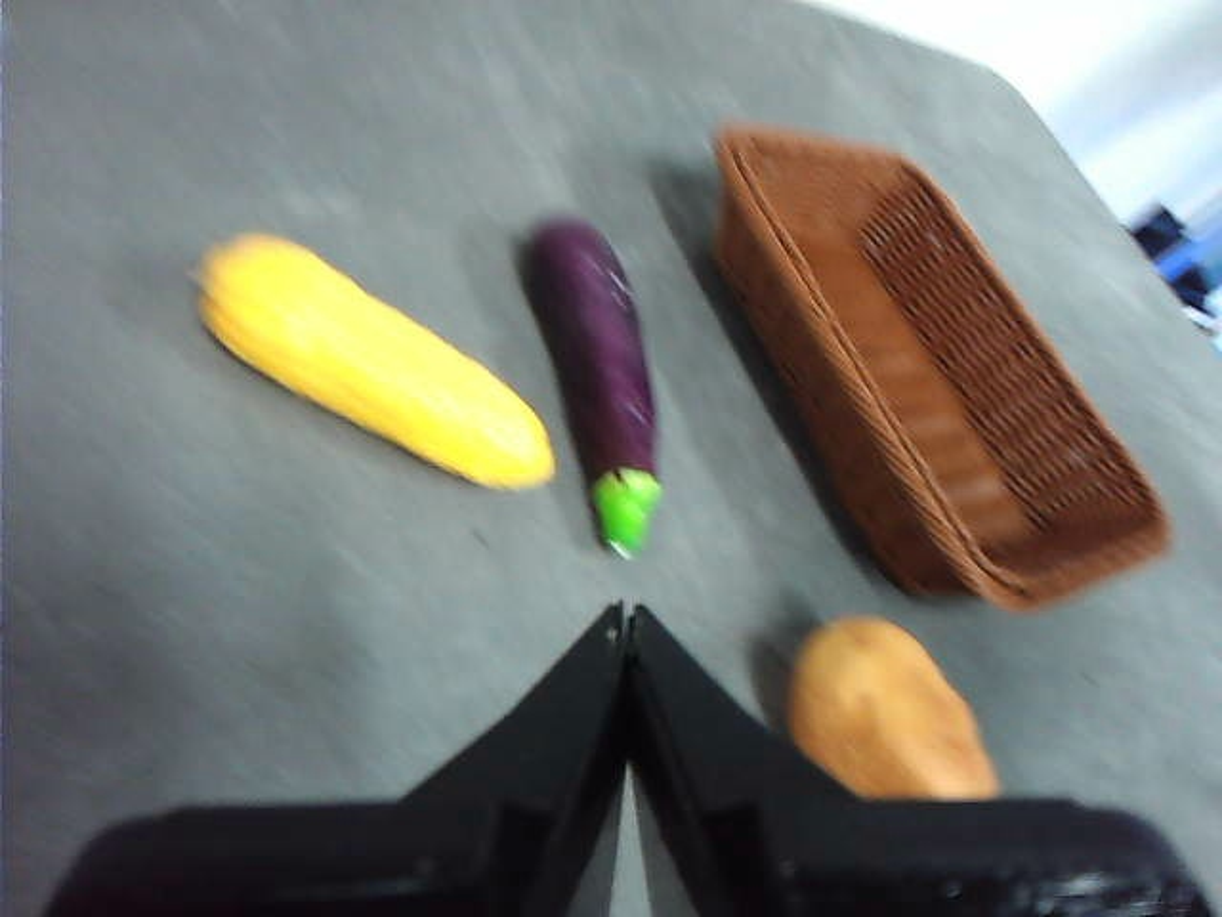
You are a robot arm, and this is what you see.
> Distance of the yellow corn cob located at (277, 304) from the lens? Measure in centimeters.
Depth: 28.8 centimeters.
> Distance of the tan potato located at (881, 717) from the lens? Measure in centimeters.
Depth: 30.1 centimeters.
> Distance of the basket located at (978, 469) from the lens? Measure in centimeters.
Depth: 49.4 centimeters.
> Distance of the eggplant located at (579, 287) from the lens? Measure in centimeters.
Depth: 37.2 centimeters.
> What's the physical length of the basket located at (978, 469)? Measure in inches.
I make the basket located at (978, 469) about 11.0 inches.
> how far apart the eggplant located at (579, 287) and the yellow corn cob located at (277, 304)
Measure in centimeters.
It's about 12.9 centimeters.
